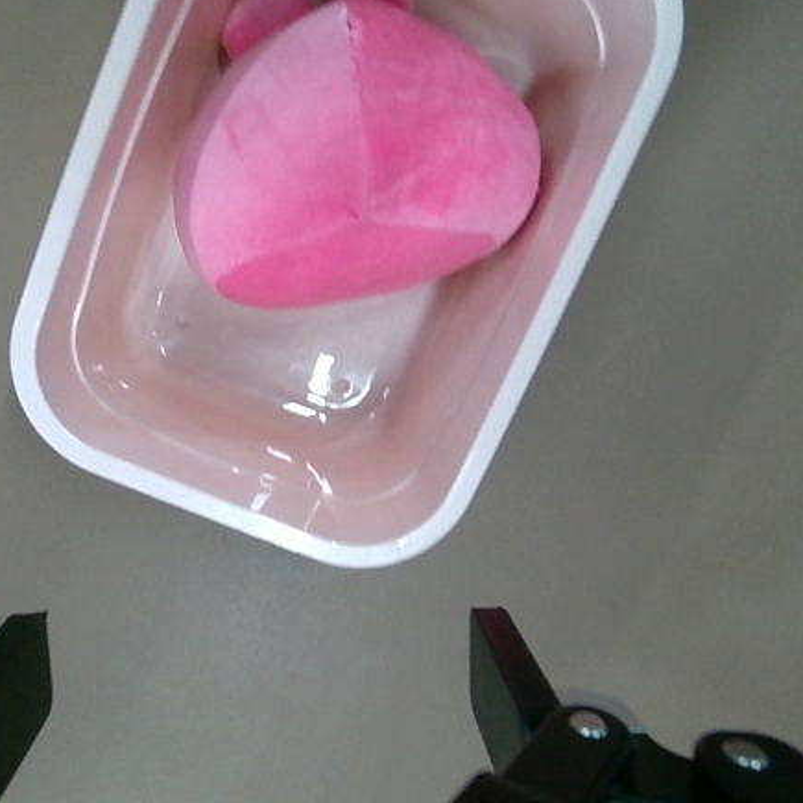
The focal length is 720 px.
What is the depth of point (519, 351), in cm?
34.8
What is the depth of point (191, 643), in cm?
52.1
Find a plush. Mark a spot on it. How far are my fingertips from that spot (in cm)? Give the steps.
Where the fingertips would meet: pixel (259, 623), depth ≈ 16.4 cm
Plush: pixel (362, 155), depth ≈ 33.1 cm
Forward = object depth − fingertip depth = 33.1 − 16.4 = 16.7 cm
Right of the fingertips ≈ 3.7 cm
Down from the fingertips ≈ -15.6 cm
Total distance = √(forward² + right² + down²) = √(16.7² + 3.7² + (-15.6)²) = 23.2 cm
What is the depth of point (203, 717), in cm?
53.1
